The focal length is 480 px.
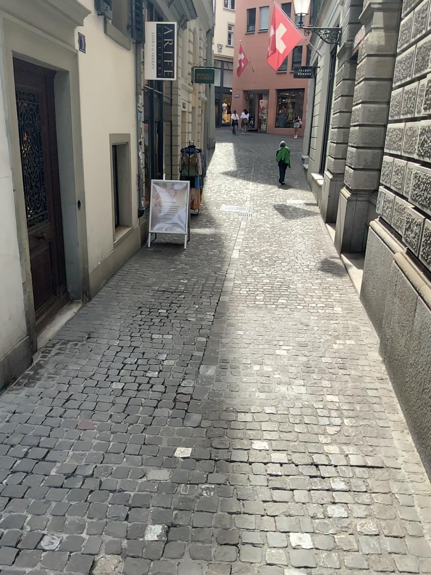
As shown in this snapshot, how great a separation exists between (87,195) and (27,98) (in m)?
1.43

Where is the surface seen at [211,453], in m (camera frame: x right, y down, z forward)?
(-0.02, 0.98, 2.70)

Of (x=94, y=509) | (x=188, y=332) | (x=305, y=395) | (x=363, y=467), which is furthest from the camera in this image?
(x=188, y=332)

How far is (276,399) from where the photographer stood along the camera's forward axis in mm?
3299

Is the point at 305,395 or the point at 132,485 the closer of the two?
the point at 132,485

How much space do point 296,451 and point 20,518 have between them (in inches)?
57.8

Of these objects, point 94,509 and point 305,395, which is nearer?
point 94,509

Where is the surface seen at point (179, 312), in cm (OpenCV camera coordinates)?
(-36, 32, 493)

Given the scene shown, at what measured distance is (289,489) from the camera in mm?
2410

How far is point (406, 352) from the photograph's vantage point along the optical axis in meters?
3.30

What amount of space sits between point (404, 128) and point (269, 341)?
2.13 meters

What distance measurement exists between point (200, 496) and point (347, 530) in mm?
705

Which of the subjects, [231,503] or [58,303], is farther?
[58,303]

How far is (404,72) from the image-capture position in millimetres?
4117

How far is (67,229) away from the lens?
15.4 ft

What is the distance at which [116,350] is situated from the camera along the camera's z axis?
3.99 meters

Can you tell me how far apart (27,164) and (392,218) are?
9.89ft

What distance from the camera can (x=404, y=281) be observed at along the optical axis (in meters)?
3.32

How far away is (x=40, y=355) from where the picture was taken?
378 cm

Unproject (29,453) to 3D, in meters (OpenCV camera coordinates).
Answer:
(-1.02, 0.95, 2.62)

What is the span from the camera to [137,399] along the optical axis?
128 inches

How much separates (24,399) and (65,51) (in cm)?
293

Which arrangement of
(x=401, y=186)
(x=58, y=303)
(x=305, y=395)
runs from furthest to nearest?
1. (x=58, y=303)
2. (x=401, y=186)
3. (x=305, y=395)
